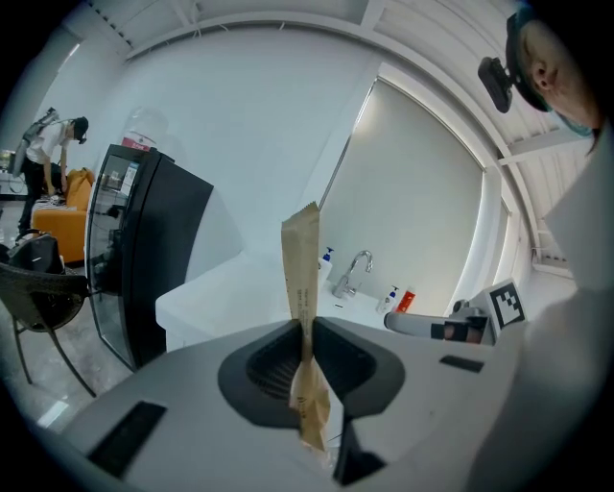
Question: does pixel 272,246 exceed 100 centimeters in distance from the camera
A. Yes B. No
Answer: B

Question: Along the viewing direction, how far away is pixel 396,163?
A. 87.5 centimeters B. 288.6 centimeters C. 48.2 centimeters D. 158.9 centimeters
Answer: A

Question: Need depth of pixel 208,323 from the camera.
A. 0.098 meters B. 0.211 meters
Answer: B

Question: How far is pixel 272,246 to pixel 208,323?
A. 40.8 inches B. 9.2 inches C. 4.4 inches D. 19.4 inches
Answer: D

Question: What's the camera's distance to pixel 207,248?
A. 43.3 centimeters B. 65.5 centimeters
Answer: B

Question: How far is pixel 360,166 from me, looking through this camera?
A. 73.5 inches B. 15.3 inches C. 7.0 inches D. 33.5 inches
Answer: D

